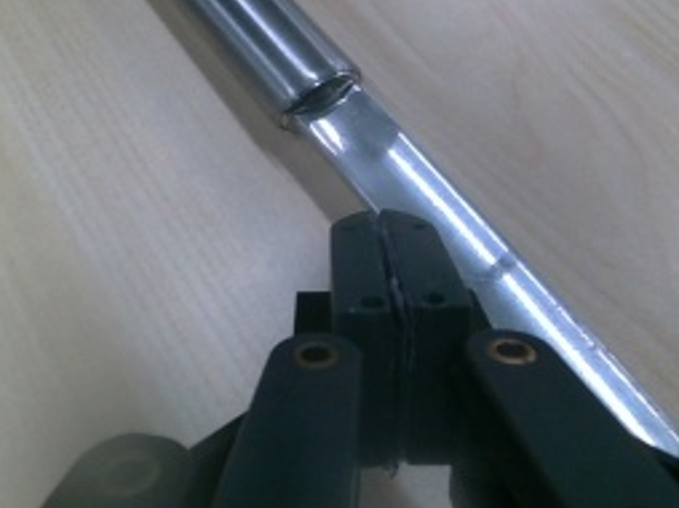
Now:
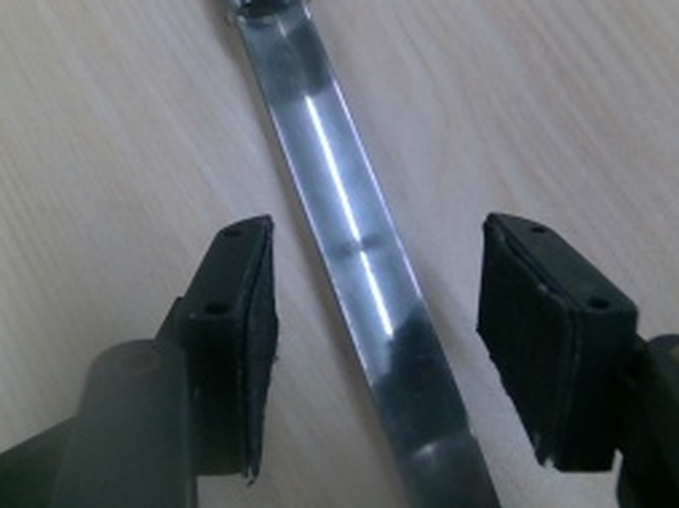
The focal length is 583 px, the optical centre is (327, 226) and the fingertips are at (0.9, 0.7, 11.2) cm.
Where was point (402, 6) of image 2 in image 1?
[564, 51]
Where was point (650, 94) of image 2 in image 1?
out of view
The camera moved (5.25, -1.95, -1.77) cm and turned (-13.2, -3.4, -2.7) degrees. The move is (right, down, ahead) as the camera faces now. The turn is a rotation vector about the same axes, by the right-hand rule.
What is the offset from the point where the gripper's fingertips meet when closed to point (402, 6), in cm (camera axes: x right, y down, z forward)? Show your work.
In image 1: (564, 51)
Lens distortion: small
Corrected for the turn = (564, 51) rotated by (13.2, 3.4, 2.7) degrees = (646, -103)
Disparity in x = 646 - 402 = 244 px
Pixels from centre = 646 - 327 = 319 px
Depth = (focal length * move right - pixels from centre * move ahead) / disparity = (583 * 5.25 - 319 * (-1.77)) / 244 = (3060.75 - (-564.63)) / 244 = 3625.38 / 244 = 14.9 cm
Right of the camera = (x - centre x) * depth / focal length = (402 - 327) * 14.9 / 583 = 1.9 cm
Down from the camera = (y - centre y) * depth / focal length = (6 - 226) * 14.9 / 583 = -5.6 cm
Offset = (right, down, depth) - fingertips = (1.9, -5.6, 14.9) - (0.9, 0.7, 11.2) = (1.0, -6.3, 3.7) cm
Between the fingers? no
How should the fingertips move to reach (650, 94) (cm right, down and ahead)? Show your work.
In image 1: out of view, so can't triangulate
Depth by eye ~ 14.2 cm
Right of the camera = (x - centre x) * depth / focal length = (650 - 327) * 14.2 / 583 = 7.9 cm
Down from the camera = (y - centre y) * depth / focal length = (94 - 226) * 14.2 / 583 = -3.2 cm
Offset = (right, down, depth) - fingertips = (7.9, -3.2, 14.2) - (0.9, 0.7, 11.2) = (7.0, -3.9, 3.0) cm
Between the fingers? no
